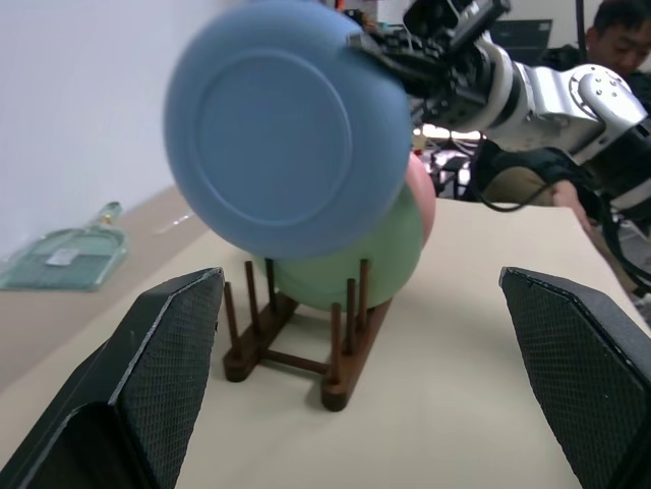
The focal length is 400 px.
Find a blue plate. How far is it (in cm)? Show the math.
Position in the image: (336, 122)
Edge pixels: (188, 200), (375, 66)
Size in pixels = √((375 - 188)² + (200 - 66)²) = 230 px
Actual size ≈ 12.8 cm
Distance = focal length × actual size / size in pixels = 400 × 12.8 / 230 = 22.3 cm
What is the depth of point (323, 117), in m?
0.206
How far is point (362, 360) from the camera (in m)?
0.355
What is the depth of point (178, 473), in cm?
7.4
